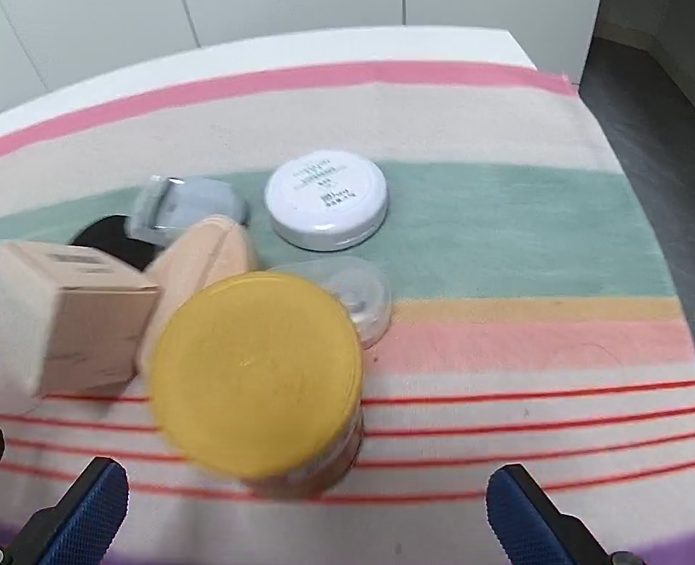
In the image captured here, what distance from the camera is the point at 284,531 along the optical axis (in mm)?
139

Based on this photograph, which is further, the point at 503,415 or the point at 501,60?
the point at 501,60

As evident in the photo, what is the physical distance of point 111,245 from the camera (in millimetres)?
206

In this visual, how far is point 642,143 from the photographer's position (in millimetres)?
939

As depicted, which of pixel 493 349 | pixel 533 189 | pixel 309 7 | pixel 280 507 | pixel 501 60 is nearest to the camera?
pixel 280 507

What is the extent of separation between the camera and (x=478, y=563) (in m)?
0.13

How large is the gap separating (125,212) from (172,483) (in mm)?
156

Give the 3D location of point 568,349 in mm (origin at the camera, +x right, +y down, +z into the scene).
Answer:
(94, 26, 173)

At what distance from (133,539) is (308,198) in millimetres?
164

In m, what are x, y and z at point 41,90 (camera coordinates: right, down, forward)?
(-0.823, -0.571, 0.955)

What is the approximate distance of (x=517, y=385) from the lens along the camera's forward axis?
0.543 ft

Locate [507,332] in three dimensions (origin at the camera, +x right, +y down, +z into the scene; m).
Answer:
(0.067, 0.019, 0.178)

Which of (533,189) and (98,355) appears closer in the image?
(98,355)

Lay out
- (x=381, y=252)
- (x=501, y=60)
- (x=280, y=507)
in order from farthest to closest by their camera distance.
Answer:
(x=501, y=60) > (x=381, y=252) > (x=280, y=507)

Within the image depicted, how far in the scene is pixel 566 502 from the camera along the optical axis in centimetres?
13.9

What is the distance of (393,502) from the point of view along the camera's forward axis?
144mm

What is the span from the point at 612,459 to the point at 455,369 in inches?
3.00

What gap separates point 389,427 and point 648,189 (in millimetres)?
1002

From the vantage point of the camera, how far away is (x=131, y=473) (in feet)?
0.50

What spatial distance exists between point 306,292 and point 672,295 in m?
0.19

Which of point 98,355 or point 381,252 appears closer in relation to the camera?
point 98,355

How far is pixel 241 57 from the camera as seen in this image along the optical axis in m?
0.32

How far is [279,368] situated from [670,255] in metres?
0.94
